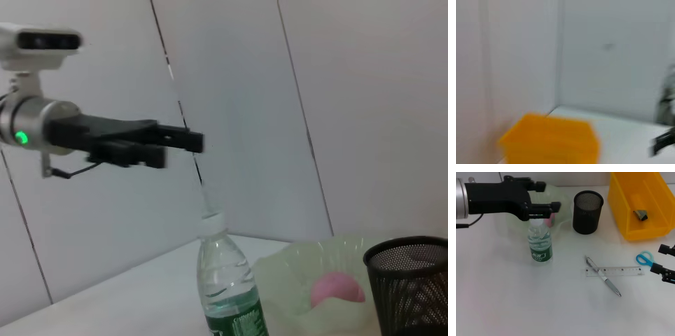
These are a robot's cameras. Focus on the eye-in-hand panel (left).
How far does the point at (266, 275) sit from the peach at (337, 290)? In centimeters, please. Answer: 12.6 centimeters
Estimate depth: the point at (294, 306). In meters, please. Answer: 0.564 meters
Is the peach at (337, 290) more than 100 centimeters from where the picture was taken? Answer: no
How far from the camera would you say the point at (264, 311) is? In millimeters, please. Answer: 555 millimeters
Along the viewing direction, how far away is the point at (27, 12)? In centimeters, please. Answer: 85.7 centimeters
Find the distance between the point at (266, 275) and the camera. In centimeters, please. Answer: 60.0 centimeters
